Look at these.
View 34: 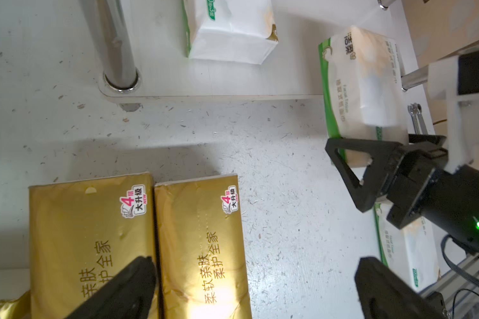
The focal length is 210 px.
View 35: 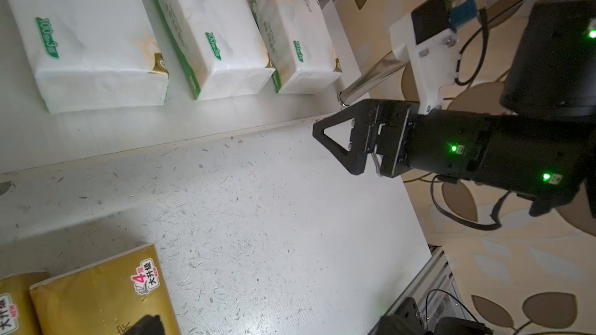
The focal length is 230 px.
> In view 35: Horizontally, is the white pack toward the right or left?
left
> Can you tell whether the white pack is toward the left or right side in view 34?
right
